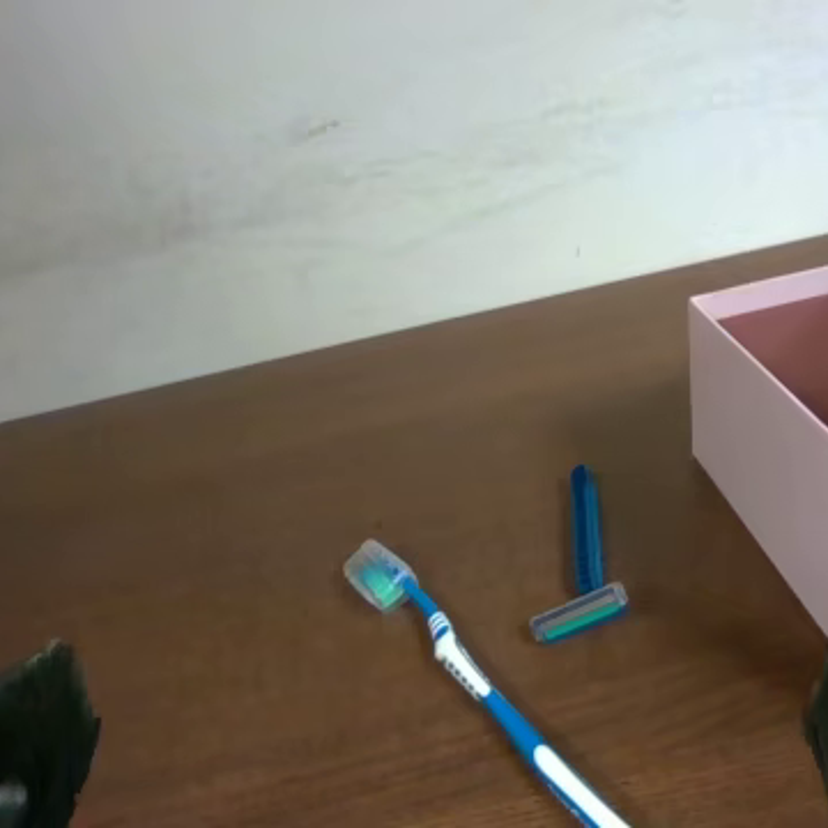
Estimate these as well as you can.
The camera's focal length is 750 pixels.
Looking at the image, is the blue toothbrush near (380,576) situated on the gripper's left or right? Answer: left
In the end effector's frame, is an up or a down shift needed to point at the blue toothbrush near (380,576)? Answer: down
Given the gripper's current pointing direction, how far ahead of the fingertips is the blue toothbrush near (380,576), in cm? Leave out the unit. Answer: 21.4
